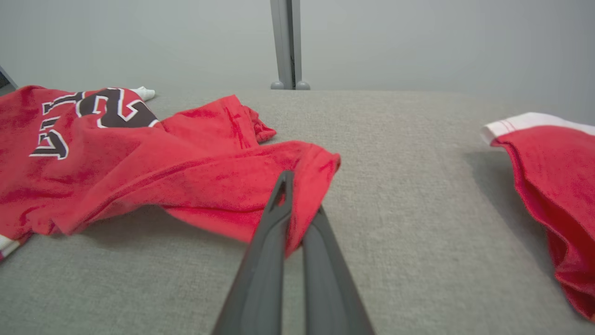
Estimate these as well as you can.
Distance of the surface at column 214, row 246 from the lens, in metres?
Approx. 0.154 m
Give me the difference in range between the surface at column 278, row 51 and the surface at column 320, row 112, the first being farther. (in metres)
Approx. 0.297 m
Would you say the surface at column 169, row 38 sits under 0.3 m away from the camera? Reply YES or NO.
NO
What distance separates the surface at column 214, row 246 from the garment located at column 186, row 172, in metres?
Approx. 0.055 m
